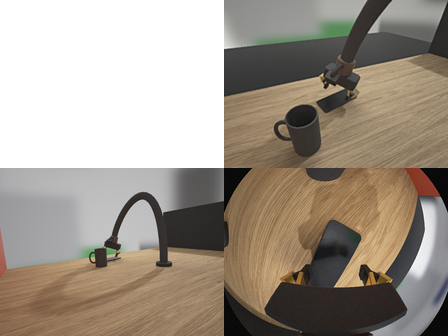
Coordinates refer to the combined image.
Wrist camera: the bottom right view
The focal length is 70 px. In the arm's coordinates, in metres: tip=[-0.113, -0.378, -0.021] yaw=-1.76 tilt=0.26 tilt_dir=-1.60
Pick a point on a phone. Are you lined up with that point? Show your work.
Phone: at (333, 254)
Spot straight below the gripper: (332, 262)
Error right in the image ≈ 0.002 m
Error up in the image ≈ 0.019 m
Image right, in the arm's axes = (cos(yaw), sin(yaw)) = (cos(-1.76), sin(-1.76)) = (-0.188, -0.982)
Image up, in the arm's axes = (-sin(yaw), cos(yaw)) = (0.982, -0.188)
Move = error right * image right + error up * image up = 0.002 * (-0.188, -0.982) + 0.019 * (0.982, -0.188) = (0.018, -0.006) m
Target = tip + move = (-0.113, -0.378) + (0.018, -0.006) = (-0.095, -0.384) m
Length of the move = sqrt(0.018^2 + (-0.006)^2) = 0.019 m
Lined up (within 0.02 m)? 0.019 < 0.02, so yes
